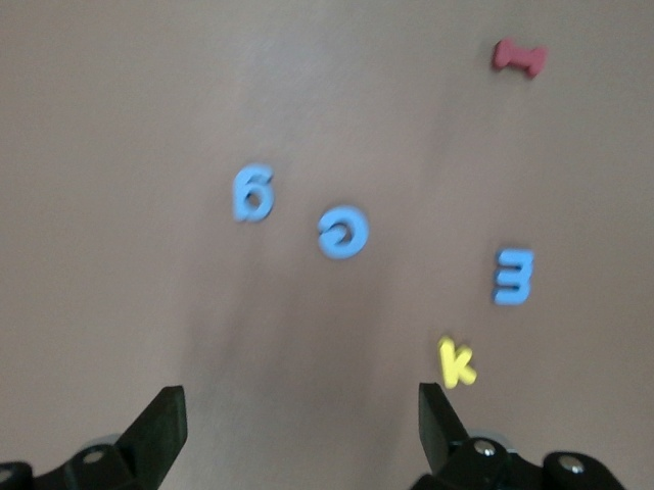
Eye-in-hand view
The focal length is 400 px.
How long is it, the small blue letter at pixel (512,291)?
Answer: 0.039 metres
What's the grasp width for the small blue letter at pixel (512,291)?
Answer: 0.024 metres
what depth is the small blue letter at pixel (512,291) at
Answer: 0.270 metres
